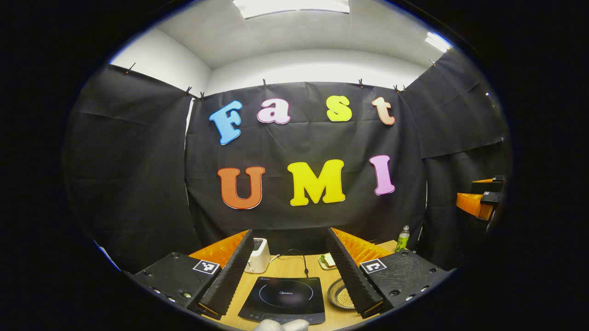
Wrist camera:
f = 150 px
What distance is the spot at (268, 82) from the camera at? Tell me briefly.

1.023 m from the camera.

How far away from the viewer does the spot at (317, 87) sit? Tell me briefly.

Maybe 0.950 m.

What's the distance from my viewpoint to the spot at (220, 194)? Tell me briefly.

Close to 0.859 m.

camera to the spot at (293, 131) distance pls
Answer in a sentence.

The camera is 0.909 m from the spot at (293, 131).

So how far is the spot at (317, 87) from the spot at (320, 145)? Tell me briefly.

Best guess: 0.541 m.

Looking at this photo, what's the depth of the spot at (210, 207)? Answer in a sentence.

I'd estimate 0.840 m.

